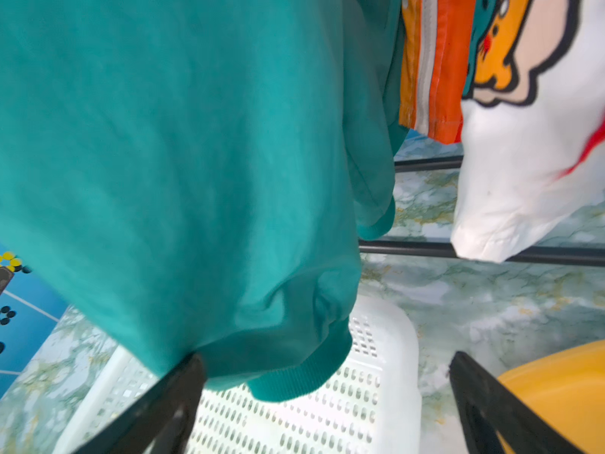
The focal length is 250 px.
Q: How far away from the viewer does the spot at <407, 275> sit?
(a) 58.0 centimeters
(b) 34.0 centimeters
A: (b)
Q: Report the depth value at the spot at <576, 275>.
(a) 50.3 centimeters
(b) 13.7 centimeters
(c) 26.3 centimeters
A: (c)
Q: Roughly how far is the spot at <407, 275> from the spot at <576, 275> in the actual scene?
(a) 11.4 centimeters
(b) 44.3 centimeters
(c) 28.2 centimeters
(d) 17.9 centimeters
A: (d)
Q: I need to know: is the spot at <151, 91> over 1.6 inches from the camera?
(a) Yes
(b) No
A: (a)
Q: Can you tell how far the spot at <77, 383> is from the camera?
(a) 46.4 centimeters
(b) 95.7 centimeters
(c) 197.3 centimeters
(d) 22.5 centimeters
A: (a)
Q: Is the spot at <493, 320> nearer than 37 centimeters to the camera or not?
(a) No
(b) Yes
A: (b)
